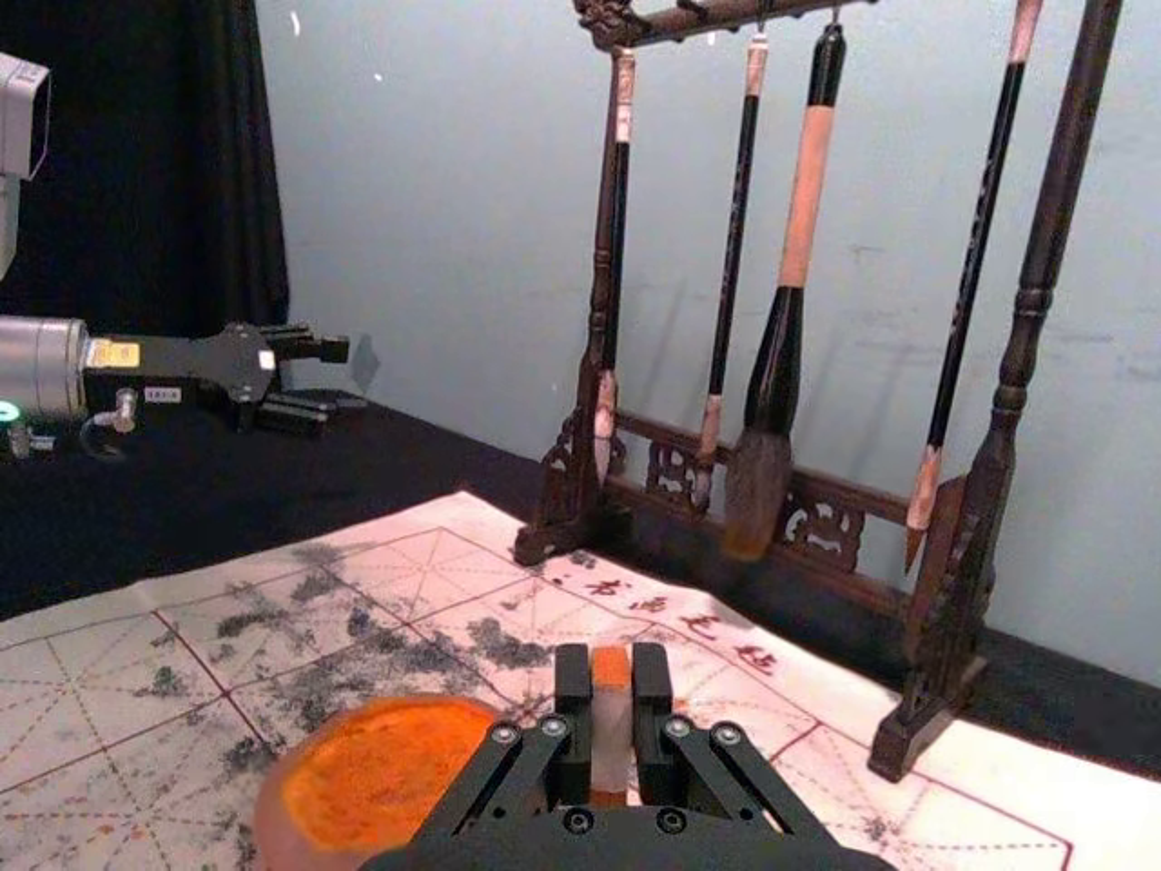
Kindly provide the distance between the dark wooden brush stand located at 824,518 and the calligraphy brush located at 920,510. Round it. 6 cm
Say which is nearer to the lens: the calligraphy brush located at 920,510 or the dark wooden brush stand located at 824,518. the calligraphy brush
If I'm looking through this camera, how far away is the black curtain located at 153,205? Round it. 92 cm
